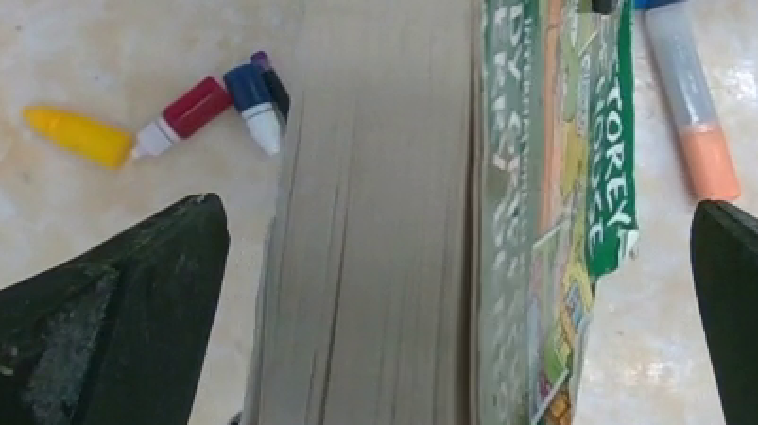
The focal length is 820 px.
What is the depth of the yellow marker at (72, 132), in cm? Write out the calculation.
True size: about 6.0 cm
Edge pixels: (26, 116), (129, 153)
Size in pixels = sqrt((129 - 26)^2 + (153 - 116)^2) = 109 px
Distance from the camera = focal length * true size / size in pixels = 820 * 6.0 / 109 = 45.1 cm
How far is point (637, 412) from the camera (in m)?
0.435
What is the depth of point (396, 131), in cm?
11.4
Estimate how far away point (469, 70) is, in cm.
11.2
